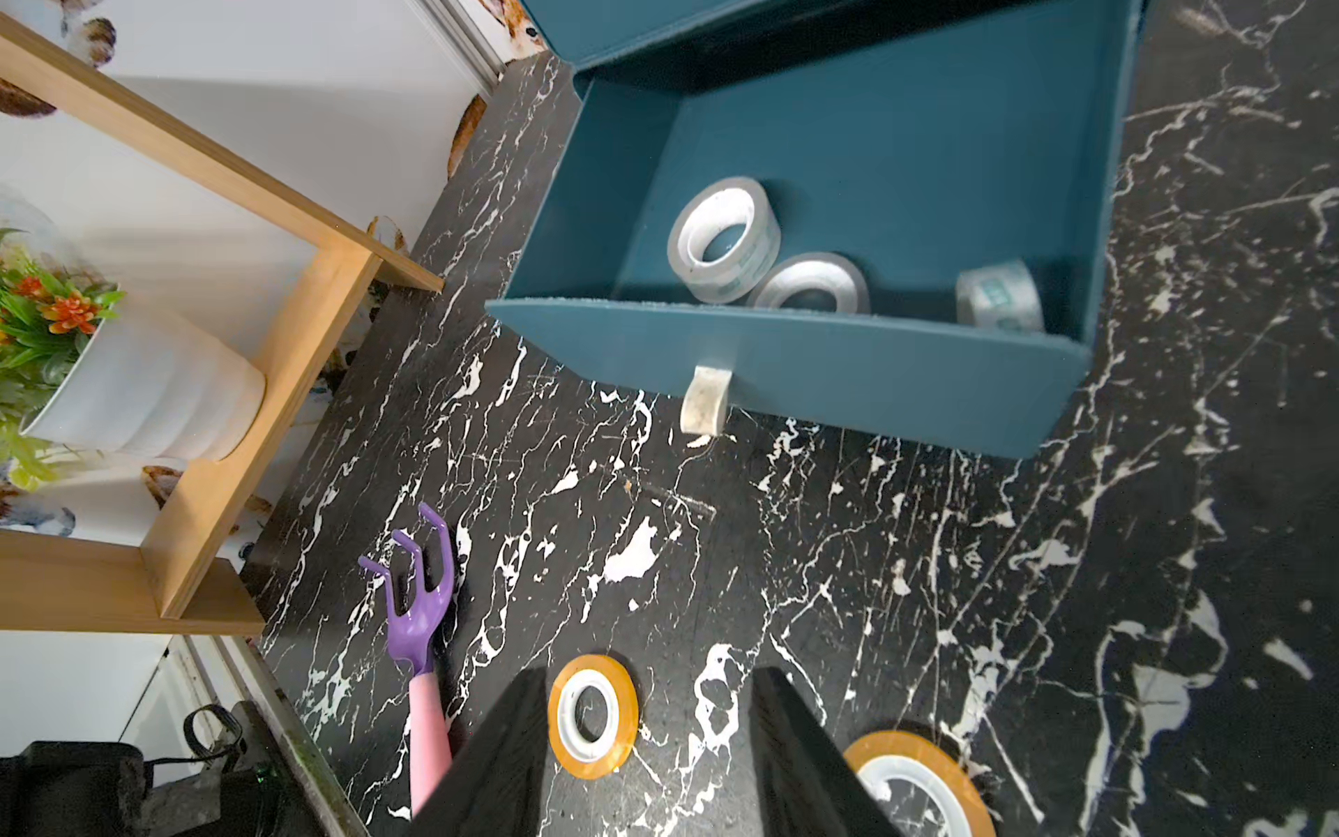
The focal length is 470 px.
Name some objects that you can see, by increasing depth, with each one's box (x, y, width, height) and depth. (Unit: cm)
- clear tape roll: [956, 260, 88, 72], 12.1 cm
- clear tape roll: [749, 252, 121, 61], 17.9 cm
- orange tape roll: [845, 731, 151, 106], 18.3 cm
- clear tape roll: [667, 177, 114, 127], 20.5 cm
- purple hand rake: [359, 503, 97, 173], 33.0 cm
- white flower pot: [22, 294, 244, 166], 37.6 cm
- wooden shelf: [0, 13, 443, 622], 40.0 cm

